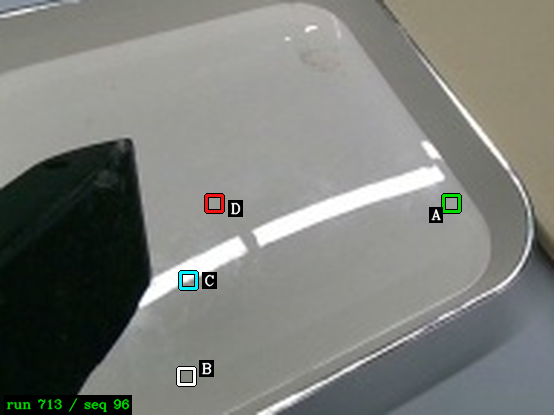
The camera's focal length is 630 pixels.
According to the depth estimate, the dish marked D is 19.9cm from the camera.
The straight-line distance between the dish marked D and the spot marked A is 7.5cm.
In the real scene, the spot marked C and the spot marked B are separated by 2.7cm, point to point.
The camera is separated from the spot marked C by 18.6cm.
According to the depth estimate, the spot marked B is 17.3cm from the camera.
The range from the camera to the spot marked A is 19.9cm.
